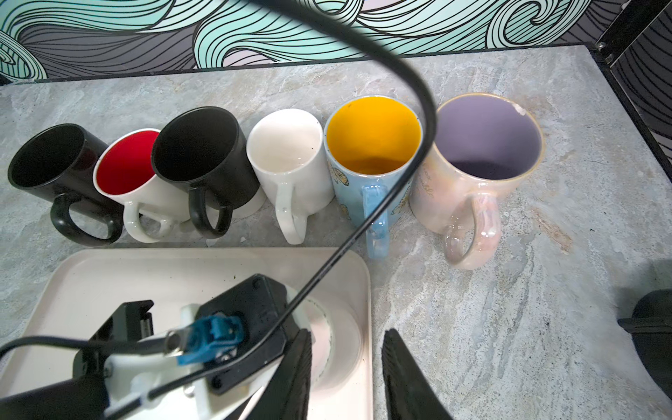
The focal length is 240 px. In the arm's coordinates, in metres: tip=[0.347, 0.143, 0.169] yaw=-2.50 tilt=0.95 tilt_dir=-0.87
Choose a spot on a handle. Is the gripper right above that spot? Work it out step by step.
Handle: at (64, 200)
Spot straight below the gripper: (356, 339)
Offset right in the picture ≈ -0.296 m
Offset up in the picture ≈ 0.121 m
Picture right, in the arm's axes = (cos(yaw), sin(yaw)) = (cos(-2.50), sin(-2.50)) = (-0.801, -0.598)
Picture up, in the arm's axes = (-sin(yaw), cos(yaw)) = (0.598, -0.801)
Move = offset right × picture right + offset up × picture up = -0.296 × (-0.801, -0.598) + 0.121 × (0.598, -0.801) = (0.309, 0.080) m
Target = tip + move = (0.347, 0.143) + (0.309, 0.080) = (0.656, 0.223) m
Distance to move = √(0.309² + 0.080²) = 0.319 m
Lined up (within 0.02 m)? 0.319 ≥ 0.02, so no
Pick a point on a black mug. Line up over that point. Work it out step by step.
Black mug: at (199, 156)
Spot straight below the gripper: (356, 339)
Offset right in the picture ≈ -0.178 m
Offset up in the picture ≈ 0.181 m
Picture right, in the arm's axes = (cos(yaw), sin(yaw)) = (cos(-2.50), sin(-2.50)) = (-0.801, -0.598)
Picture up, in the arm's axes = (-sin(yaw), cos(yaw)) = (0.598, -0.801)
Move = offset right × picture right + offset up × picture up = -0.178 × (-0.801, -0.598) + 0.181 × (0.598, -0.801) = (0.251, -0.039) m
Target = tip + move = (0.347, 0.143) + (0.251, -0.039) = (0.598, 0.104) m
Distance to move = √(0.251² + (-0.039)²) = 0.254 m
Already lined up (within 0.02 m)? 0.254 ≥ 0.02, so no
